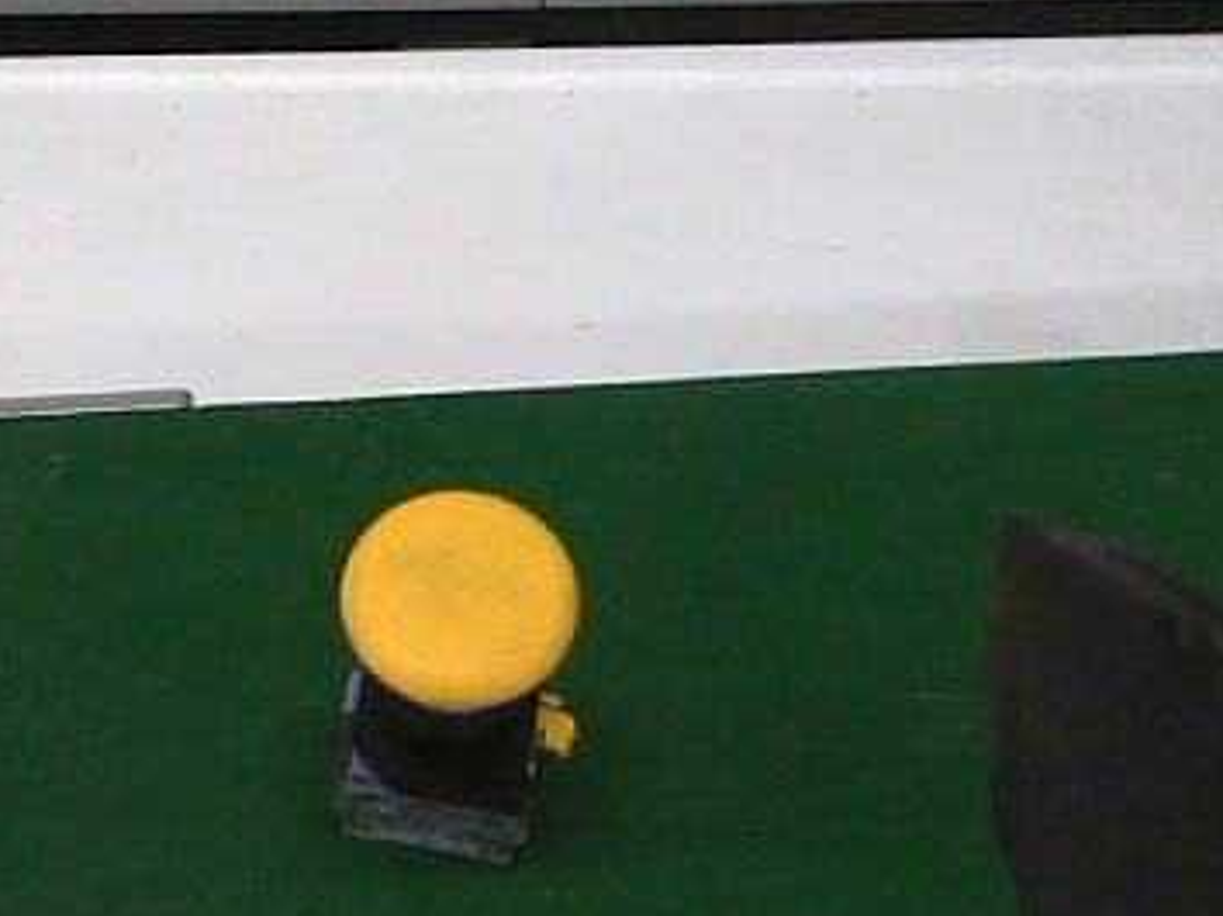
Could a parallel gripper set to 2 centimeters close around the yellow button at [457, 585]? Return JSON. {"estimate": false}
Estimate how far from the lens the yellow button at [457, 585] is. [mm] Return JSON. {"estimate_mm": 276}
